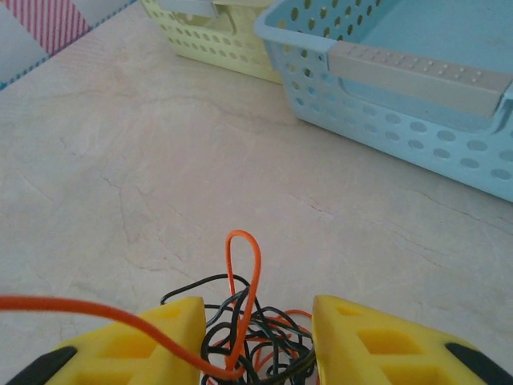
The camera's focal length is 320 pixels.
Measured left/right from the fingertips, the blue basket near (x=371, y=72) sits 5.4 cm right.
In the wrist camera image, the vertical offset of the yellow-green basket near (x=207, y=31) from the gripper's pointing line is 7.9 cm up.
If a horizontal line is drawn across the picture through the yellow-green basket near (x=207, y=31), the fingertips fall below it.
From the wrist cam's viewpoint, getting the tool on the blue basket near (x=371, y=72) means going up.
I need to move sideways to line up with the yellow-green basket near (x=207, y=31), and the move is 4.5 cm left.
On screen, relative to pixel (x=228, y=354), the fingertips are higher.
